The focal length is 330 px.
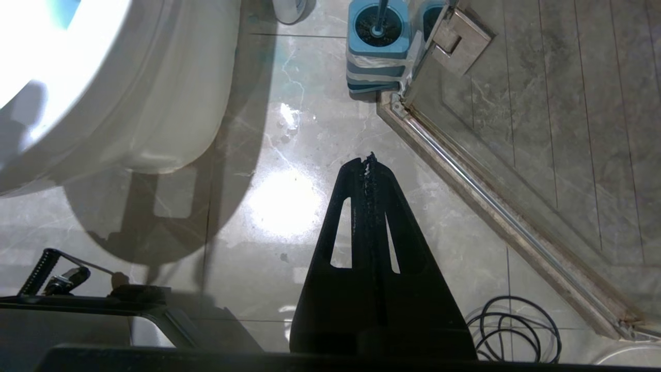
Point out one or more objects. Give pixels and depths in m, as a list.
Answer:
- holder [377, 31]: 0.553 m

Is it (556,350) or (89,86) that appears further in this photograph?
(556,350)

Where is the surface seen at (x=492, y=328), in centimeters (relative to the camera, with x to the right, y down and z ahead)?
(28.6, 25.8, 59.6)

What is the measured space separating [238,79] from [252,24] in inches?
5.25

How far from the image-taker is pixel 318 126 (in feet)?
2.23

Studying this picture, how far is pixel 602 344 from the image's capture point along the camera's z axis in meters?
0.59

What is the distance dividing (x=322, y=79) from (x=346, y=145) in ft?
0.50

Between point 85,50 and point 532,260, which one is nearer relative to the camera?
point 85,50

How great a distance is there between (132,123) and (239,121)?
33.8cm

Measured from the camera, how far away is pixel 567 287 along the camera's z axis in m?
0.58

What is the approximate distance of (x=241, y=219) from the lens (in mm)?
638

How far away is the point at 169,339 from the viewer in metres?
0.37

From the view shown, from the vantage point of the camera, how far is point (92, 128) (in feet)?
0.90

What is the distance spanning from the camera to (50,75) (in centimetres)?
25.2

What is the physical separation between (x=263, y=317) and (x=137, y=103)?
423mm

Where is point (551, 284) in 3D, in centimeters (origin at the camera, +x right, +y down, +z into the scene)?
(39.8, 18.2, 60.4)

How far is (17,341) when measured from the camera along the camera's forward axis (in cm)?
37.0

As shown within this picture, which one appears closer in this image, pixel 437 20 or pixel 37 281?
pixel 437 20
